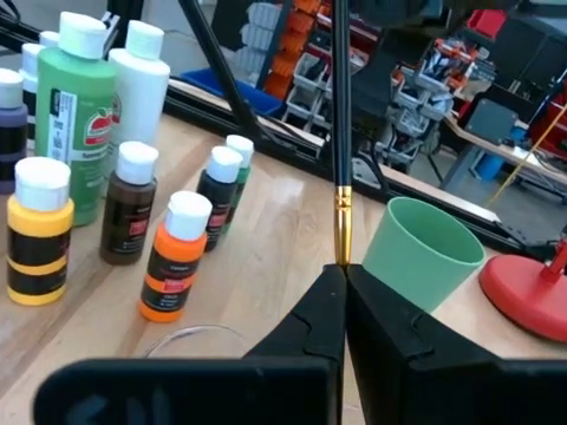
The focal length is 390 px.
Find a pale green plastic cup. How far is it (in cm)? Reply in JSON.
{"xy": [424, 255], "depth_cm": 27.9}
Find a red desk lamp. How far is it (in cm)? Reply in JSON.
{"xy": [534, 294], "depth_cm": 47.8}
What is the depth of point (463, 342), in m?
0.062
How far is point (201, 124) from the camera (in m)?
0.579
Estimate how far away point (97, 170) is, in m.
0.306
